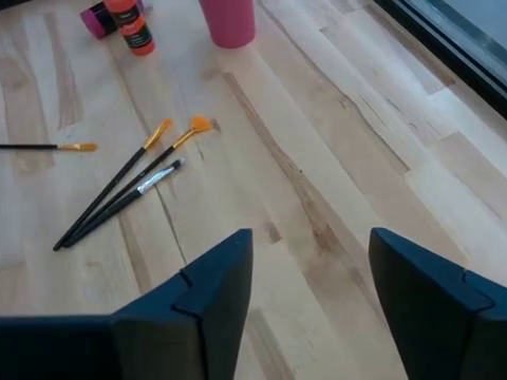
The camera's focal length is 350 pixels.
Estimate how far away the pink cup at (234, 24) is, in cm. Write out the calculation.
Physical span ≈ 5.7 cm
Edges: (207, 24), (254, 24)
Span in the image = 254 − 207 = 47 px
Distance = focal length × physical span ÷ span in the image = 350 × 5.7 ÷ 47 = 42.4 cm
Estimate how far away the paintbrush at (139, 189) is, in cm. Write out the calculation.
Physical span ≈ 13.4 cm
Edges: (63, 245), (181, 160)
Span in the image = √((181 − 63)² + (245 − 160)²) = 145 px
Distance = focal length × physical span ÷ span in the image = 350 × 13.4 ÷ 145 = 32.3 cm
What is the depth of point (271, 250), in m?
0.31
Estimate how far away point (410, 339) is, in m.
0.08
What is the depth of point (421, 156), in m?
0.35
